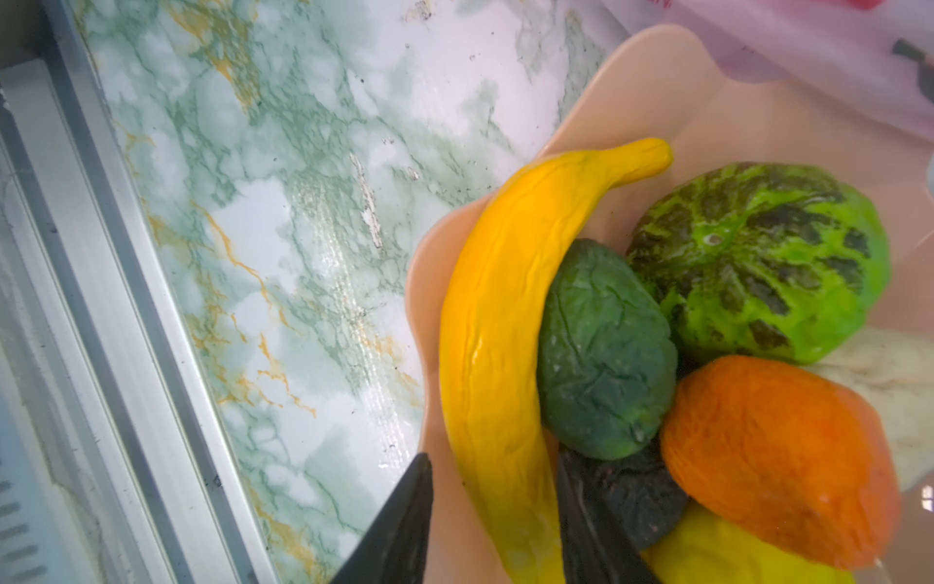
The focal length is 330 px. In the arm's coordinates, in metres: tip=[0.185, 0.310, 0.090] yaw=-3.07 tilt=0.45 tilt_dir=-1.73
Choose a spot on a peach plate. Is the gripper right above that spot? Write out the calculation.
Peach plate: pixel (646, 86)
Spot straight below the gripper: (487, 472)
Offset right in the image: about 0.054 m
Offset up in the image: about 0.112 m
Image right, in the arm's axes = (cos(yaw), sin(yaw)) = (cos(-3.07), sin(-3.07)) = (-0.997, -0.072)
Image up, in the arm's axes = (-sin(yaw), cos(yaw)) = (0.072, -0.997)
Move = offset right * image right + offset up * image up = 0.054 * (-0.997, -0.072) + 0.112 * (0.072, -0.997) = (-0.046, -0.116) m
Target = tip + move = (0.185, 0.310) + (-0.046, -0.116) = (0.139, 0.194) m
Length of the move = sqrt((-0.046)^2 + (-0.116)^2) = 0.125 m
Lined up (within 0.02 m)? 0.125 >= 0.02, so no
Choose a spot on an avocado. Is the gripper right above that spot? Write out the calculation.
Avocado: pixel (601, 348)
Spot straight below the gripper: (487, 472)
Offset right in the image: about 0.035 m
Offset up in the image: about 0.033 m
Image right, in the arm's axes = (cos(yaw), sin(yaw)) = (cos(-3.07), sin(-3.07)) = (-0.997, -0.072)
Image up, in the arm's axes = (-sin(yaw), cos(yaw)) = (0.072, -0.997)
Move = offset right * image right + offset up * image up = 0.035 * (-0.997, -0.072) + 0.033 * (0.072, -0.997) = (-0.033, -0.035) m
Target = tip + move = (0.185, 0.310) + (-0.033, -0.035) = (0.152, 0.275) m
Length of the move = sqrt((-0.033)^2 + (-0.035)^2) = 0.048 m
Lined up (within 0.02 m)? 0.048 >= 0.02, so no
